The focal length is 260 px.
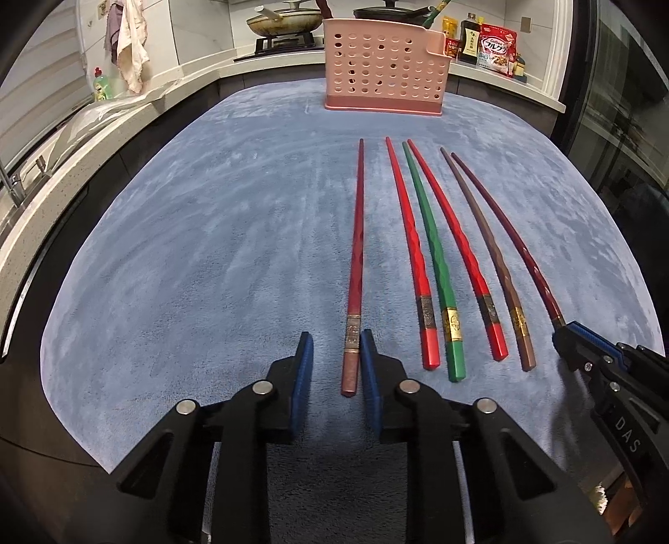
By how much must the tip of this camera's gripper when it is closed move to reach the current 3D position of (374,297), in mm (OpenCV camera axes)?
(21, -21, 10)

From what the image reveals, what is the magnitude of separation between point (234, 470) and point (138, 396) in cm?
10.8

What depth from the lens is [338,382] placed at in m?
0.113

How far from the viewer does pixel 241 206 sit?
18.7 cm

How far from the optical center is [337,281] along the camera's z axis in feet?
0.481

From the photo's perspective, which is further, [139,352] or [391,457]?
[139,352]

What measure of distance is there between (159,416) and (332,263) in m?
0.136

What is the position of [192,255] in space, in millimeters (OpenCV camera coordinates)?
(-99, -12, 159)

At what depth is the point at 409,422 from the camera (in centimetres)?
6.5

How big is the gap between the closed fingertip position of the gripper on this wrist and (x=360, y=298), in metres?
0.026

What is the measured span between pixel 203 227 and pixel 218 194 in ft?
0.132

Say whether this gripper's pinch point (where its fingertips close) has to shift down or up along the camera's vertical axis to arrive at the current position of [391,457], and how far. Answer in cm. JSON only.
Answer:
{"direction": "down", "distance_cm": 4.8}

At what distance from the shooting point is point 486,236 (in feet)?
0.547

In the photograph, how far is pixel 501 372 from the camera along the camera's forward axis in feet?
0.363

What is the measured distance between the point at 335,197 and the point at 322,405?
0.145 metres

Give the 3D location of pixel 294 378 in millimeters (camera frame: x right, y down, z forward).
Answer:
(-14, 38, 86)

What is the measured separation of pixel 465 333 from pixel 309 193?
149mm

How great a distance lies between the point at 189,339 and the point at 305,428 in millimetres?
80

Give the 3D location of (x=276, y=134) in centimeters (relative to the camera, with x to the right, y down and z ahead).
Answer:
(-7.0, -16.1, 26.7)

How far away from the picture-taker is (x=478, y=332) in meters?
0.126

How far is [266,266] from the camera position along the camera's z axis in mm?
152

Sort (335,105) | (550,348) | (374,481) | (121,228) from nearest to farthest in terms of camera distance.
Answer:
(374,481) → (550,348) → (121,228) → (335,105)

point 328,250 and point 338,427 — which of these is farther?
point 328,250

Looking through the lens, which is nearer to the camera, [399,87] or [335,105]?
[399,87]

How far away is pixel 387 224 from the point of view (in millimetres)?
174

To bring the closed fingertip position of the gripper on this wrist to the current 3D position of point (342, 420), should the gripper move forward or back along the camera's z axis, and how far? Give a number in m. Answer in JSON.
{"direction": "back", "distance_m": 0.028}

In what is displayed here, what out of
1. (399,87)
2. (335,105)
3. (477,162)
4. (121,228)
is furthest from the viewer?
(335,105)
